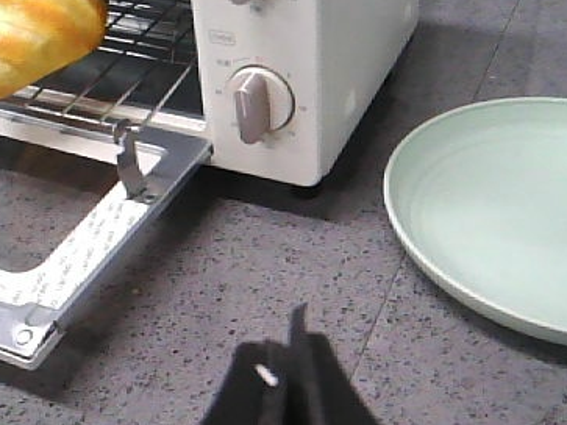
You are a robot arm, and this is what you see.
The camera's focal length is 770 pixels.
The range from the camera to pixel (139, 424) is 33.0 centimeters.
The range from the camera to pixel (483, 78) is 55.2 centimeters.
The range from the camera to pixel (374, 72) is 45.9 centimeters.
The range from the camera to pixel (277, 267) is 40.3 centimeters.
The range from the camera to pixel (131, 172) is 38.3 centimeters.
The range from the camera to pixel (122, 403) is 33.8 centimeters.
